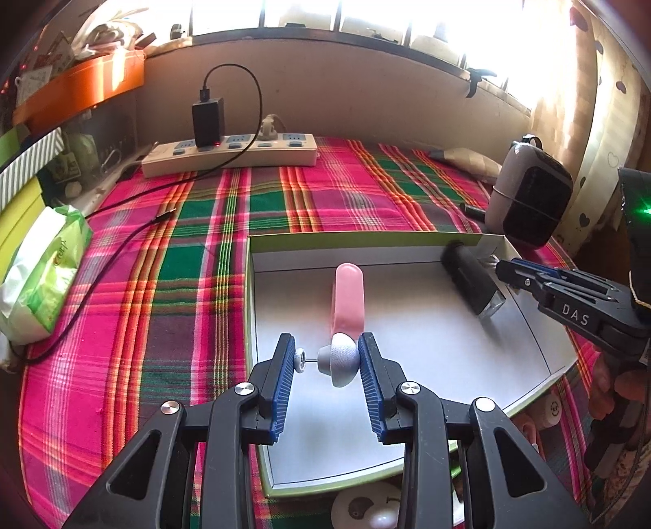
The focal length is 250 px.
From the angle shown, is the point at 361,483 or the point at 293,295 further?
the point at 293,295

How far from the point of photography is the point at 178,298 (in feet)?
0.520

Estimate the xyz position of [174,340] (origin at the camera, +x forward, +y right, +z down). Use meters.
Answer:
(0.138, -0.098, 0.041)

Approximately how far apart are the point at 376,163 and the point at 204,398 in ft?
1.244

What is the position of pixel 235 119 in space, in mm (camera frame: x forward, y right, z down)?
(386, -170, -299)

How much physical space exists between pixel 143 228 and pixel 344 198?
0.213 metres

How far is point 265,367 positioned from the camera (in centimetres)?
8.9

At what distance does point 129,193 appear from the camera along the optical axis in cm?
24.5

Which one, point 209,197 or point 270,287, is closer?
point 270,287

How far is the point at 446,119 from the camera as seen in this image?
0.422m

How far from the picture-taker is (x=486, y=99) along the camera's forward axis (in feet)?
1.238

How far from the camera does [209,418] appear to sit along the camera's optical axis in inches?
2.56

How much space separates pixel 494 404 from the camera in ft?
0.198

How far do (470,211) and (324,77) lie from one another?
0.348m

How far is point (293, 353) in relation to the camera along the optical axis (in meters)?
0.110

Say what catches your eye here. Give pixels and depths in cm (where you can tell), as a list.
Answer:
- small white domed gadget (340, 360): 10.4 cm
- black charger (208, 123): 26.2 cm
- plaid cloth (183, 285): 16.6 cm
- tissue pack (41, 269)

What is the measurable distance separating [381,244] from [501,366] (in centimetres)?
13.8

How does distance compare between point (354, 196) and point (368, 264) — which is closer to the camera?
point (368, 264)
